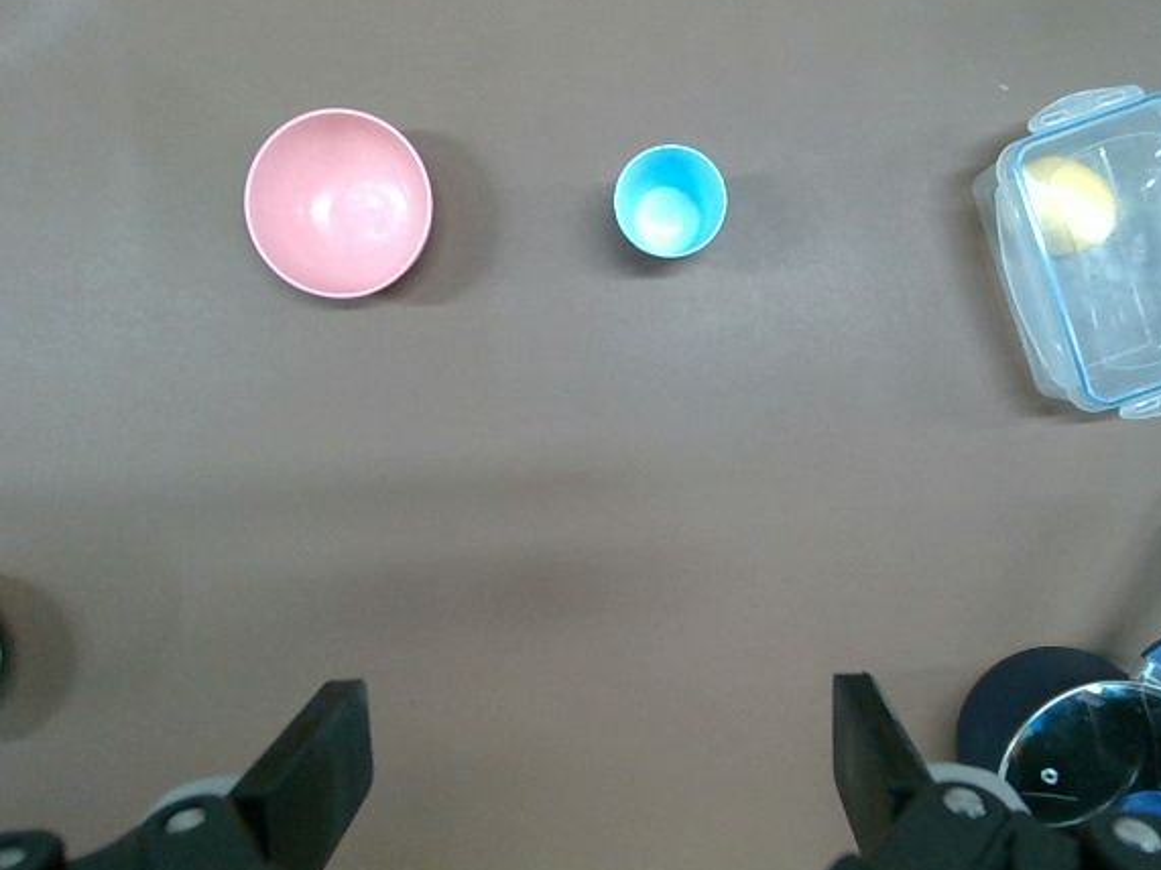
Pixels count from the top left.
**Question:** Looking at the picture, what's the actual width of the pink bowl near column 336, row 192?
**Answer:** 13.1 cm

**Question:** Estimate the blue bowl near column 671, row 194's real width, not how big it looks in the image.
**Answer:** 8.1 cm

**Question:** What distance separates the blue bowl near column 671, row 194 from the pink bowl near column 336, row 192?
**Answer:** 25.6 cm

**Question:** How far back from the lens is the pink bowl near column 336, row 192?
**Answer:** 59.7 cm

